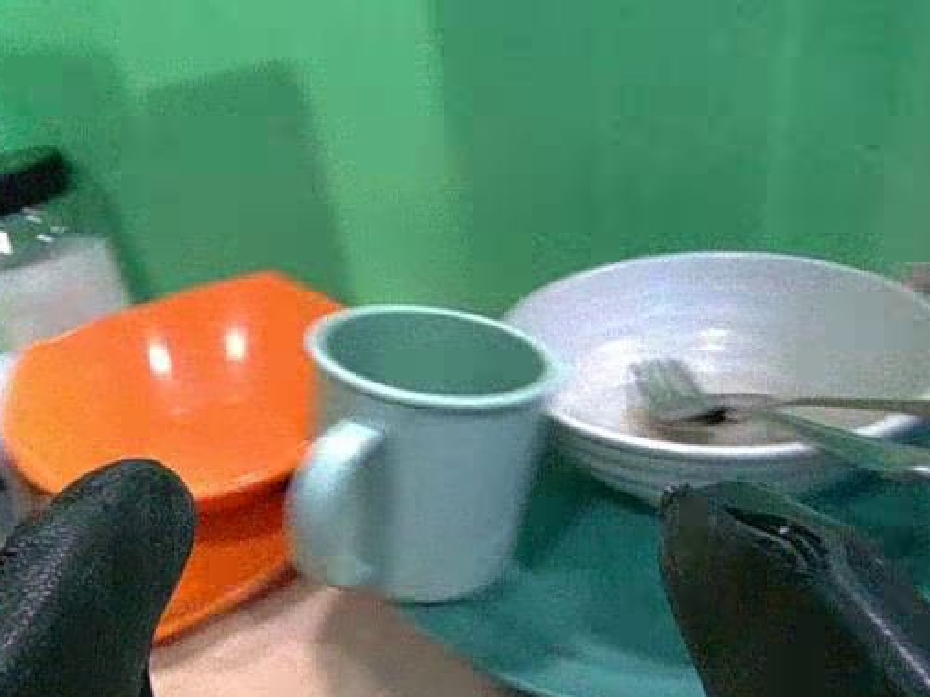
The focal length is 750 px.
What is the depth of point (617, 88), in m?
0.369
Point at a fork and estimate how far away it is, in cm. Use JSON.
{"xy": [675, 402], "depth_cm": 32.0}
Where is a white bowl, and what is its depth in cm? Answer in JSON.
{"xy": [765, 323], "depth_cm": 31.2}
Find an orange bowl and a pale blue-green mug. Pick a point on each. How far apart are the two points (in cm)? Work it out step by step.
Orange bowl: pixel (191, 382), depth ≈ 40.4 cm
Pale blue-green mug: pixel (411, 485), depth ≈ 21.4 cm
Offset in the image plane ≈ 11.5 cm
Depth offset = 40.4 - 21.4 = 19.0 cm
Distance = sqrt(offset in the image plane^2 + depth offset^2) = sqrt(11.5^2 + 19.0^2) = 22.2 cm
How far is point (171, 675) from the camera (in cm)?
28.6
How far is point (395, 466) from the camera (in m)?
0.212
